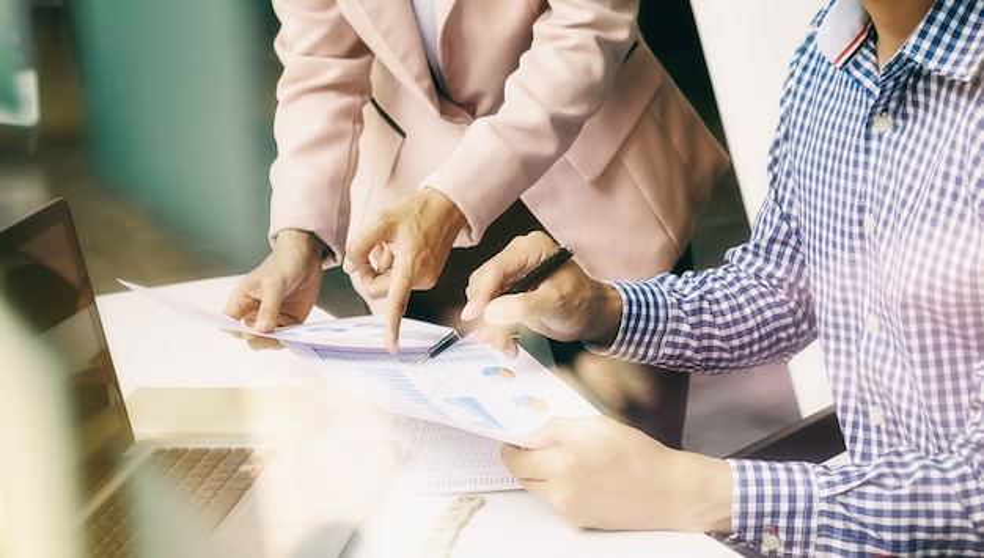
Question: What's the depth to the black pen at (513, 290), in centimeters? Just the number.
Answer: 99

